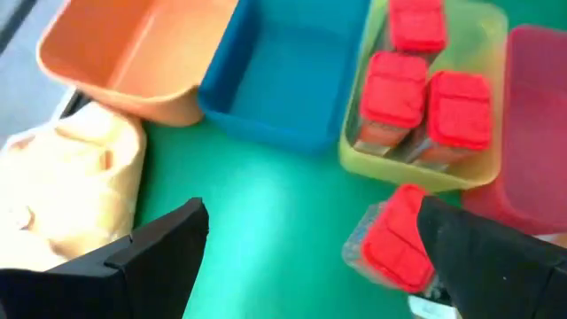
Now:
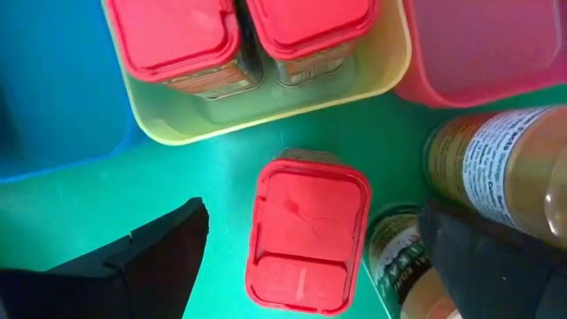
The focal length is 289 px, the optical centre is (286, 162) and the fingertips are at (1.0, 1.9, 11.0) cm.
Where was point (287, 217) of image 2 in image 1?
[406, 213]
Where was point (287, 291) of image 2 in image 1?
[390, 259]
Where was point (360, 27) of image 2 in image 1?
[479, 146]
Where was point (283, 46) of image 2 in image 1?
[440, 135]
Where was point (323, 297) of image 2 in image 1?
[410, 273]
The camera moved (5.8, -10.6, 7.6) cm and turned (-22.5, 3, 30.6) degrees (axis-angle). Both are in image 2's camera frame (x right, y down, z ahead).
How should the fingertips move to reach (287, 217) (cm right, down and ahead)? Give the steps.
Match in image 1: (406, 213)
Lens distortion: small
Corrected for the turn = (406, 213) rotated by (22.5, -3, -30.6) degrees = (374, 36)
Shift in y = 36 - 217 = -181 px
Pixels from centre = 36 - 162 = -126 px
Depth = (focal length * move down - pixels from centre * move ahead) / shift = (289 * (-10.6) - (-126) * 7.6) / (-181) = (-3063.4 - (-957.6)) / (-181) = -2105.8 / (-181) = 11.6 cm
Right of the camera = (x - centre x) * depth / focal length = (287 - 286) * 11.6 / 289 = 0.0 cm
Down from the camera = (y - centre y) * depth / focal length = (217 - 162) * 11.6 / 289 = 2.2 cm
From the fingertips = (right, down, depth) - fingertips = (0.0, 2.2, 11.6) - (1.0, 1.9, 11.0) = (-1.0, 0.3, 0.6) cm
Is that point where the fingertips would close? yes
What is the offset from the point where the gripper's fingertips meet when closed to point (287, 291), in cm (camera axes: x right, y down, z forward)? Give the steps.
Match in image 1: (390, 259)
Lens distortion: small
Corrected for the turn = (390, 259) rotated by (22.5, -3, -30.6) degrees = (377, 87)
Shift in y = 87 - 291 = -204 px
Pixels from centre = 87 - 162 = -75 px
Depth = (focal length * move down - pixels from centre * move ahead) / shift = (289 * (-10.6) - (-75) * 7.6) / (-204) = (-3063.4 - (-570)) / (-204) = -2493.4 / (-204) = 12.2 cm
Right of the camera = (x - centre x) * depth / focal length = (287 - 286) * 12.2 / 289 = 0.0 cm
Down from the camera = (y - centre y) * depth / focal length = (291 - 162) * 12.2 / 289 = 5.4 cm
From the fingertips = (right, down, depth) - fingertips = (0.0, 5.4, 12.2) - (1.0, 1.9, 11.0) = (-1.0, 3.5, 1.2) cm
Is that point where the fingertips would close? no
